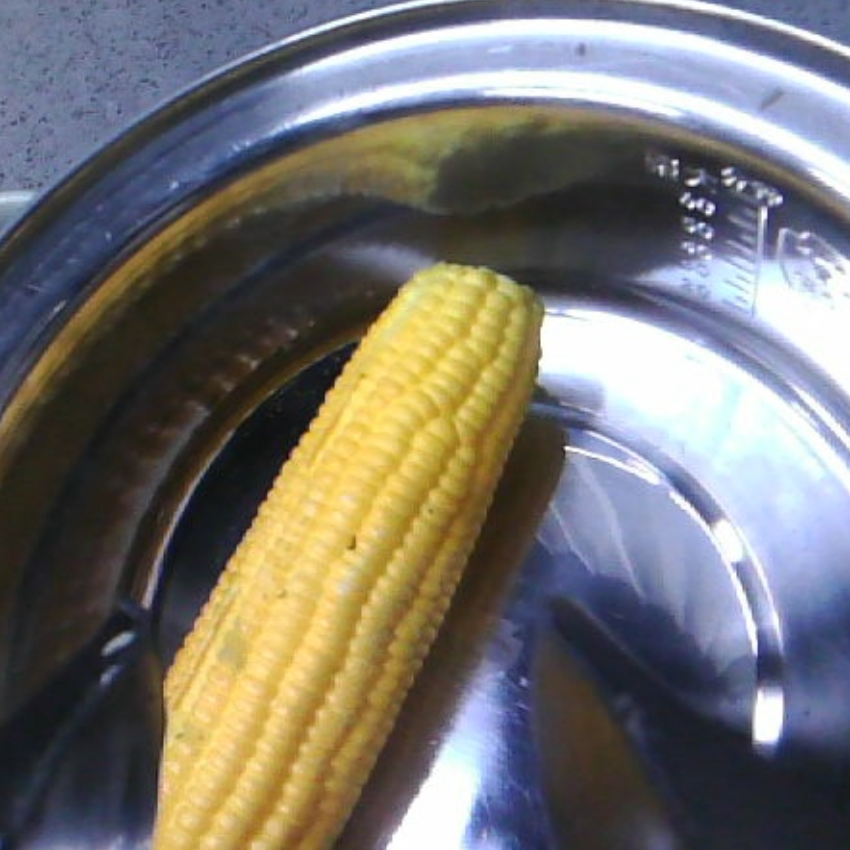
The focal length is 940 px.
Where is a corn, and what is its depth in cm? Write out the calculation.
Location: (295, 670)
Opposite edges: (242, 543), (434, 637)
Apparent size = sqrt((434 - 242)^2 + (637 - 543)^2) = 214 px
Actual size: about 4.7 cm
Depth = focal length * actual size / apparent size = 940 * 4.7 / 214 = 20.6 cm
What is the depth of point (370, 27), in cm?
19.2
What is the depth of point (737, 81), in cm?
16.3
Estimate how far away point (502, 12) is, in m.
0.18
